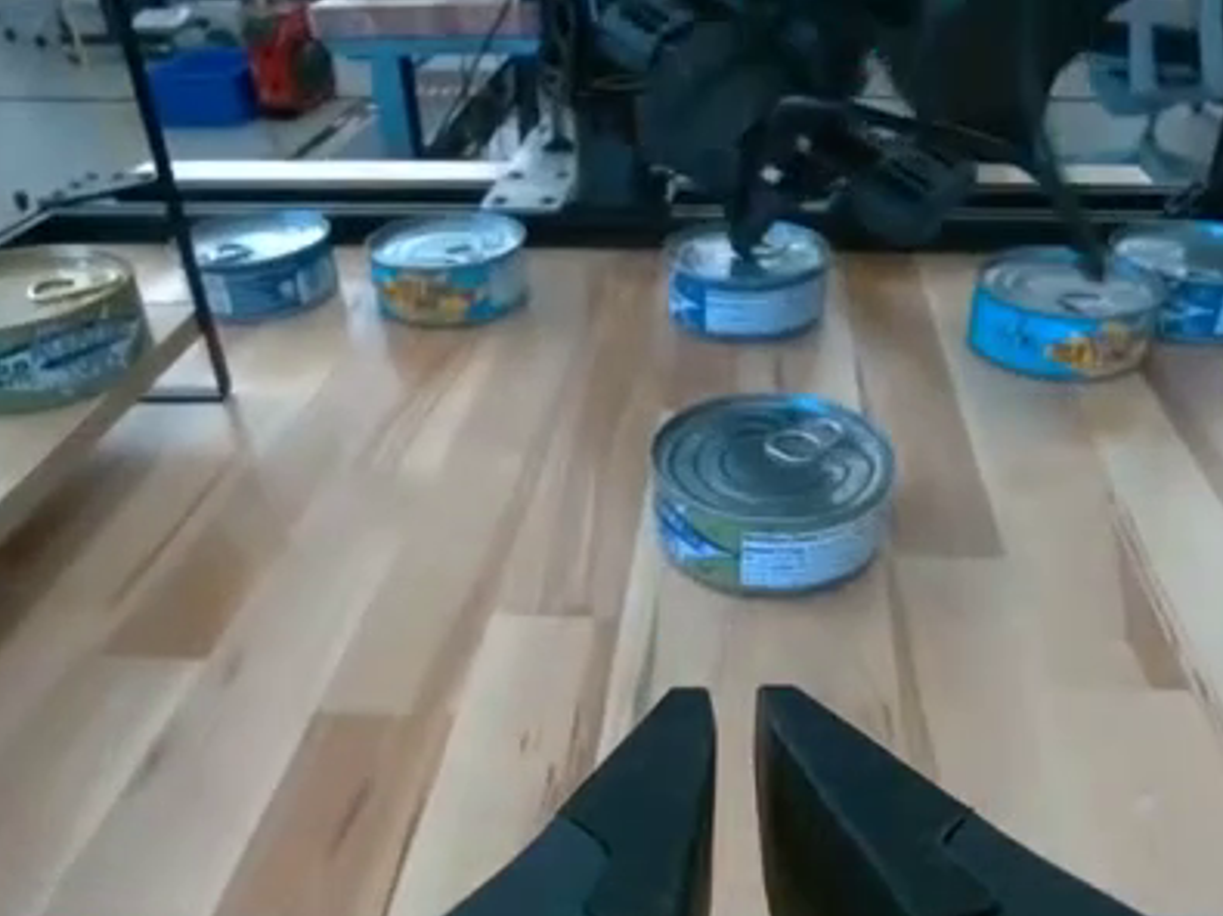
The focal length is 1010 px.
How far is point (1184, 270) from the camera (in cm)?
48.7
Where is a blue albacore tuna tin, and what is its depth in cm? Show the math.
Position in the image: (261, 255)
Edge pixels: (202, 275), (334, 256)
Size in the image = √((334 - 202)² + (275 - 256)²) = 133 px
Real size ≈ 6.9 cm
Distance from the camera = focal length × real size / size in the image = 1010 × 6.9 / 133 = 52.4 cm
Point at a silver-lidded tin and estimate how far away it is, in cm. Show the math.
Position in the image: (447, 261)
Edge pixels: (373, 269), (524, 269)
Size in the image = 524 - 373 = 151 px
Real size ≈ 7.8 cm
Distance from the camera = focal length × real size / size in the image = 1010 × 7.8 / 151 = 52.2 cm
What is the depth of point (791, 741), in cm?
8.9
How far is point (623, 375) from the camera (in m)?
0.477
